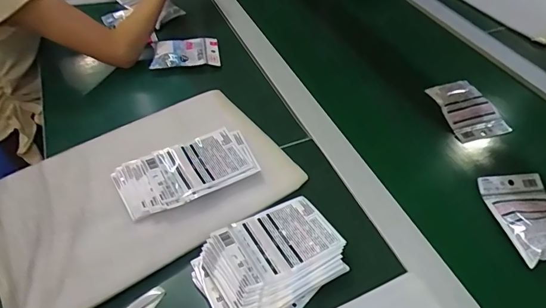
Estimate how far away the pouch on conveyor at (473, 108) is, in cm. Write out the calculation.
Edges: (425, 90), (512, 130)
True size ≈ 17.0 cm
Size in pixels = √((512 - 425)² + (130 - 90)²) = 96 px
Focal length ≈ 400 px
Distance = focal length · true size / size in pixels = 400 · 17.0 / 96 = 70.8 cm
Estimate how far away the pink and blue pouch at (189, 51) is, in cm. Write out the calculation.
Edges: (151, 62), (220, 58)
True size ≈ 13.6 cm
Size in pixels = √((220 - 151)² + (62 - 58)²) = 69 px
Distance = focal length · true size / size in pixels = 400 · 13.6 / 69 = 78.8 cm
